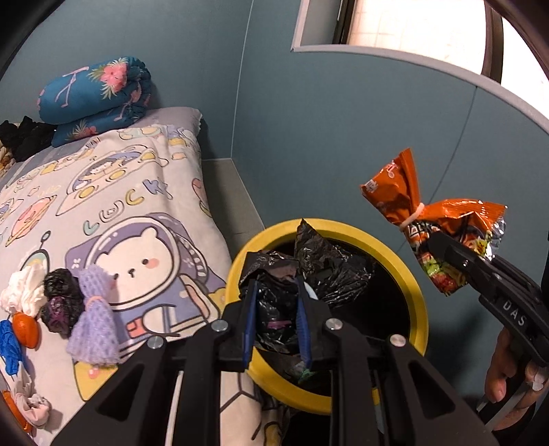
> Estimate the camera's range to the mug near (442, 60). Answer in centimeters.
No mug in view, so I can't say.
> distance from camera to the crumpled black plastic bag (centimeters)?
That's 15.3 cm.
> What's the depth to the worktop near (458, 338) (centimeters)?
I can't spot any worktop.
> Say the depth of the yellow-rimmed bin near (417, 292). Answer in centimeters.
About 24.8 cm.
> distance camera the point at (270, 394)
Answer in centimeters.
I'd say 14.8 cm.
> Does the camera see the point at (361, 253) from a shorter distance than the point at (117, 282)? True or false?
false
